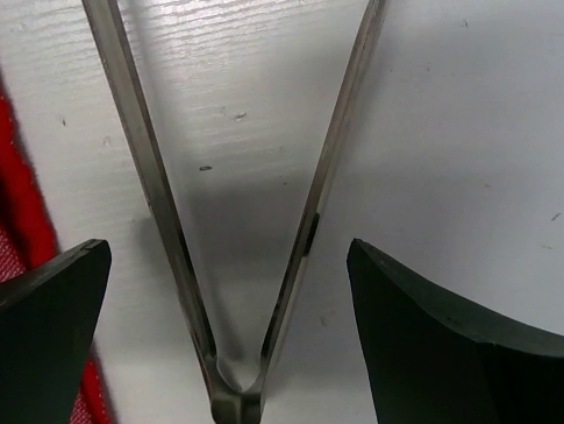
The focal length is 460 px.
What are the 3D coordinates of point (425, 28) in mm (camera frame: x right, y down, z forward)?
(43, -55, 139)

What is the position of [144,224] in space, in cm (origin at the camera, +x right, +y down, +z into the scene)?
(-5.0, 0.4, 16.2)

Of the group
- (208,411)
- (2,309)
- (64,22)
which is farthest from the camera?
(208,411)

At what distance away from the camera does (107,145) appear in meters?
0.151

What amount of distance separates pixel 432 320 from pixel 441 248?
82mm

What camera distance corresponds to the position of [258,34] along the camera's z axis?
0.139 meters

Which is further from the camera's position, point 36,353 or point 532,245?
point 532,245

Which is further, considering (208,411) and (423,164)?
(208,411)

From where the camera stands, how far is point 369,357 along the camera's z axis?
0.132 metres

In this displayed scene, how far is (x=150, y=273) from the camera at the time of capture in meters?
0.169

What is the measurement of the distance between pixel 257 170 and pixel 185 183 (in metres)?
0.026

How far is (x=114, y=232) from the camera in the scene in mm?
163

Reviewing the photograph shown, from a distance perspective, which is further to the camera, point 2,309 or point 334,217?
point 334,217

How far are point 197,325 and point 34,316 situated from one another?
8.2 cm

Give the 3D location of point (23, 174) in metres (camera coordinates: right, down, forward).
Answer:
(-0.091, -0.013, 0.152)

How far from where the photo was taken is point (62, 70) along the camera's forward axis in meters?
0.142

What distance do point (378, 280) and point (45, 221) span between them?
4.66 inches

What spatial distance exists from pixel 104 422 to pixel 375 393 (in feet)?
0.406

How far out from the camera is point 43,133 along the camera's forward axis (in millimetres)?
149

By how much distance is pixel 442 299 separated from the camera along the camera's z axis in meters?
0.099

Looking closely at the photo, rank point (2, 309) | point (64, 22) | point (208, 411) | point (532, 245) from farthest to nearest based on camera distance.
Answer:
point (208, 411) → point (532, 245) → point (64, 22) → point (2, 309)

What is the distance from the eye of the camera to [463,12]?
0.451 feet
